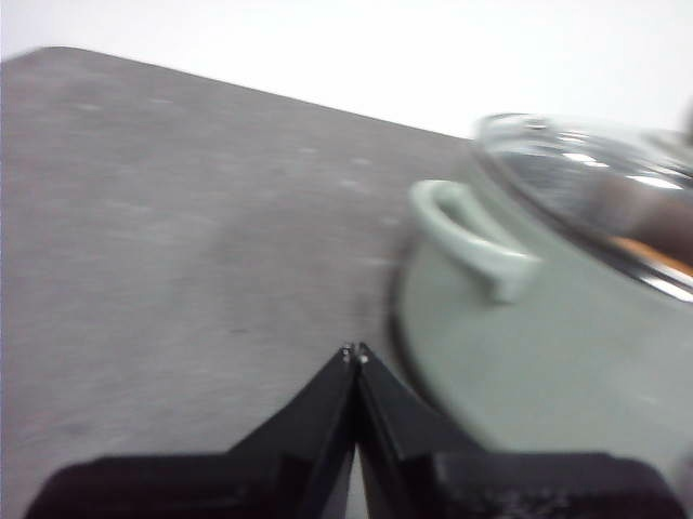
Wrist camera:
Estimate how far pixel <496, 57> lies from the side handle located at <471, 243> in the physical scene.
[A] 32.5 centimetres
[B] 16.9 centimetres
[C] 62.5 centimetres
C
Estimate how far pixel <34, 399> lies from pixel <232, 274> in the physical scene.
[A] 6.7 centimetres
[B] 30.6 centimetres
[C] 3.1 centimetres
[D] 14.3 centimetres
D
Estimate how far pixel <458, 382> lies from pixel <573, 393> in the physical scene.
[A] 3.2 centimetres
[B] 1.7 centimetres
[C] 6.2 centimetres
C
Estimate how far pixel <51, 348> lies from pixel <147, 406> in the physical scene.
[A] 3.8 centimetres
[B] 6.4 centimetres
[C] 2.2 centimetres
B
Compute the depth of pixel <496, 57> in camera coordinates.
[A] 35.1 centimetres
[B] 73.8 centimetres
B
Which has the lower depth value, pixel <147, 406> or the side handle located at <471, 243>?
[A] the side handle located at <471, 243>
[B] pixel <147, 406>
A
